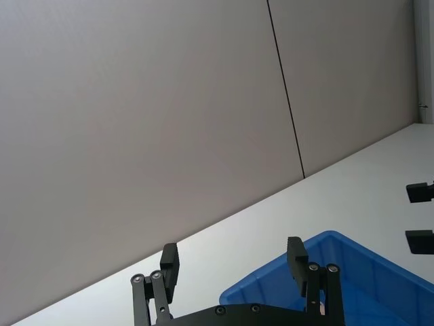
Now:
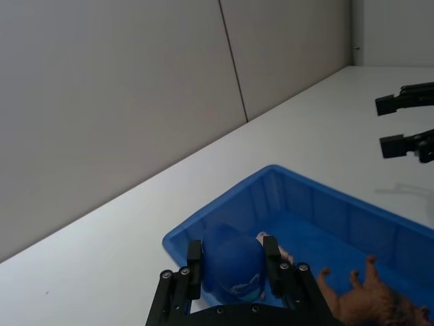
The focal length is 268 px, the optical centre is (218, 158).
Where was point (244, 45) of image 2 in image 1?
[303, 106]
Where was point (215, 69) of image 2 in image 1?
[274, 128]
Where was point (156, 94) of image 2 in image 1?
[219, 150]
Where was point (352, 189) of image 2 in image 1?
[422, 266]
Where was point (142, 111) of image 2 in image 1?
[205, 165]
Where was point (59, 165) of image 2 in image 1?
[130, 210]
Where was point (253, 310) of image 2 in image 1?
on the gripper
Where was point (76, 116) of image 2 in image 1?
[150, 168]
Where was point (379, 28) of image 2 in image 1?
out of view
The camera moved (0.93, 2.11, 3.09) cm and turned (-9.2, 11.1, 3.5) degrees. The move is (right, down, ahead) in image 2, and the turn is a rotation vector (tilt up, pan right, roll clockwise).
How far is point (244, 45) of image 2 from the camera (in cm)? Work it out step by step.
In image 1: (303, 106)
Lens distortion: small
Corrected for the turn = (303, 106) rotated by (9.2, -11.1, -3.5) degrees = (246, 59)
Disparity in y = 59 - 45 = 14 px
Pixels from centre = 59 - 158 = -99 px
Depth = (focal length × move down - pixels from centre × move ahead) / disparity = (268 × 2.11 - (-99) × 3.09) / 14 = (565.48 - (-305.91)) / 14 = 871.39 / 14 = 62.2 cm
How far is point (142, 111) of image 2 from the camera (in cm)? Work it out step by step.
In image 1: (205, 165)
Lens distortion: small
Corrected for the turn = (205, 165) rotated by (9.2, -11.1, -3.5) degrees = (150, 124)
Disparity in y = 124 - 111 = 13 px
Pixels from centre = 124 - 158 = -34 px
Depth = (focal length × move down - pixels from centre × move ahead) / disparity = (268 × 2.11 - (-34) × 3.09) / 13 = (565.48 - (-105.06)) / 13 = 670.54 / 13 = 51.6 cm
